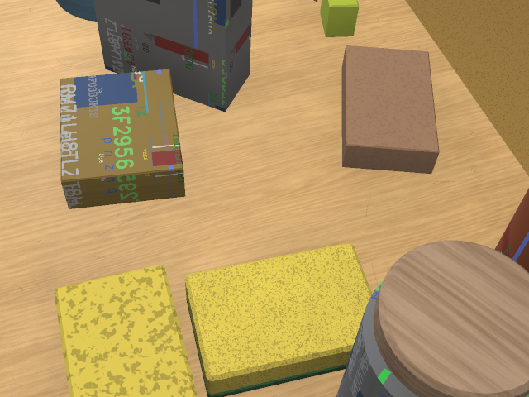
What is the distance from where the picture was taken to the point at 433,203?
456mm

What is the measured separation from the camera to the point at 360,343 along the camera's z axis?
10.58 inches

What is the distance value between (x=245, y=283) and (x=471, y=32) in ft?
4.20

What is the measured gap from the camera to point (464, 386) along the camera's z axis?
0.767 feet

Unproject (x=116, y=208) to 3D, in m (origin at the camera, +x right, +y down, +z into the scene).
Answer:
(-0.090, 0.006, 0.442)

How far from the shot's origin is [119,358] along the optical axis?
13.90 inches

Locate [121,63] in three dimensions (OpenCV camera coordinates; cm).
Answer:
(-9.8, -9.3, 49.9)

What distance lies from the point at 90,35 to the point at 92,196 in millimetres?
156

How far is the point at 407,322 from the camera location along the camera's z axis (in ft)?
0.81

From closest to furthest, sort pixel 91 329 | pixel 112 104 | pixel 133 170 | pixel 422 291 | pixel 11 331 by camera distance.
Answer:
pixel 422 291 → pixel 91 329 → pixel 11 331 → pixel 133 170 → pixel 112 104

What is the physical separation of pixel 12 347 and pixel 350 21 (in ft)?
1.05

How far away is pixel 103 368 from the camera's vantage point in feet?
1.15

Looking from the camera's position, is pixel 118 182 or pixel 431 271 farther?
pixel 118 182

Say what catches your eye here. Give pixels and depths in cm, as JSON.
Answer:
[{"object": "sponge", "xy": [277, 318], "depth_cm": 37.4}, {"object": "block", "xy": [339, 17], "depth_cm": 52.8}]

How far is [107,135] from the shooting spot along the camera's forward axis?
439 mm

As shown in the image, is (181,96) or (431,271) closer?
(431,271)

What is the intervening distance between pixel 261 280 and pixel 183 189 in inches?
3.49

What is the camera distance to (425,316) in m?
0.25
